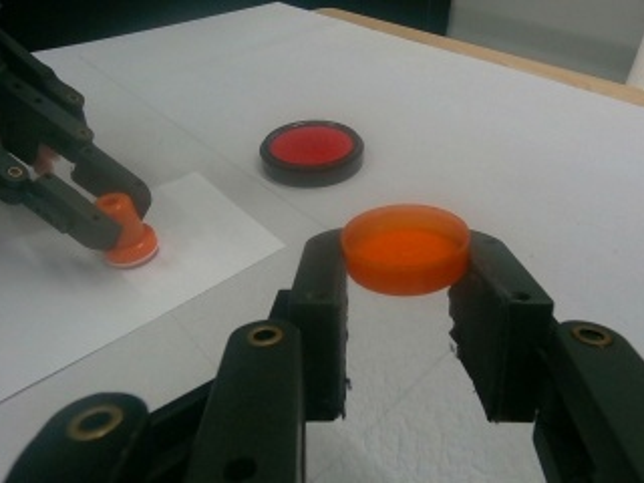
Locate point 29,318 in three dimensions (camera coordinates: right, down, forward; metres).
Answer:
(-0.132, 0.035, 0.209)

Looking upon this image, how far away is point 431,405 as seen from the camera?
161 millimetres

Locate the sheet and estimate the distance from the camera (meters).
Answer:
[57,292], 0.220 meters

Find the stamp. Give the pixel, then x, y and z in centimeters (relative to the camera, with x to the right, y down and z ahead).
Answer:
(125, 236), at (-9.4, -0.2, 22.0)

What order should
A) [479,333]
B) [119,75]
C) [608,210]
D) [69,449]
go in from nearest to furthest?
[69,449], [479,333], [608,210], [119,75]

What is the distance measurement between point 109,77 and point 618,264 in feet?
1.49

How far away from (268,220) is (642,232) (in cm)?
21.0

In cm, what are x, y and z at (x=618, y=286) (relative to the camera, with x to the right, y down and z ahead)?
(14.3, 2.2, 19.7)

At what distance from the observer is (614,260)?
0.21 metres

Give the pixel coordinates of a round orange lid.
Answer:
[405, 248]

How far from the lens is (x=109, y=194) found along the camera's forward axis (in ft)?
0.75

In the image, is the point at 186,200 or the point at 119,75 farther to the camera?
the point at 119,75

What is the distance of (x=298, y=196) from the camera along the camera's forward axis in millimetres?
270

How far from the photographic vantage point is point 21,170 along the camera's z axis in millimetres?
202

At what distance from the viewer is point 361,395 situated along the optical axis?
0.549ft

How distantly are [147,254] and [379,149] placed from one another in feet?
0.55

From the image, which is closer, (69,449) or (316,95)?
(69,449)

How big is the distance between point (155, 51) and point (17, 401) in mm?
416

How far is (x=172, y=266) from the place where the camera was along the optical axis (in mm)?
230

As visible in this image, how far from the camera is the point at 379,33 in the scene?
0.52 metres
